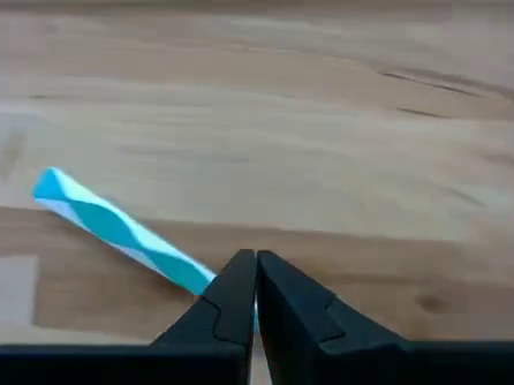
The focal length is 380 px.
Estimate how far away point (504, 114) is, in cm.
13.6
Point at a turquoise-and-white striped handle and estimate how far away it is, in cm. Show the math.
Location: (121, 234)
Edges: (113, 247), (131, 218)
Size in the image = √((131 - 113)² + (247 - 218)²) = 34 px
Real size ≈ 1.3 cm
Distance from the camera = focal length · real size / size in the image = 380 · 1.3 / 34 = 14.5 cm
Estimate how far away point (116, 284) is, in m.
0.146
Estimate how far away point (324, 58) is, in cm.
14.6
